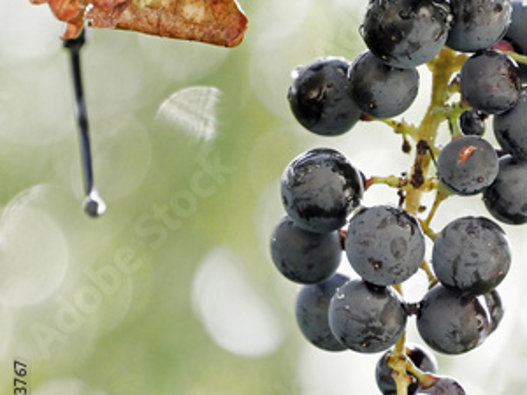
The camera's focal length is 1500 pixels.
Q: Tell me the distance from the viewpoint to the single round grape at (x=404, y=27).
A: Around 9.0 in.
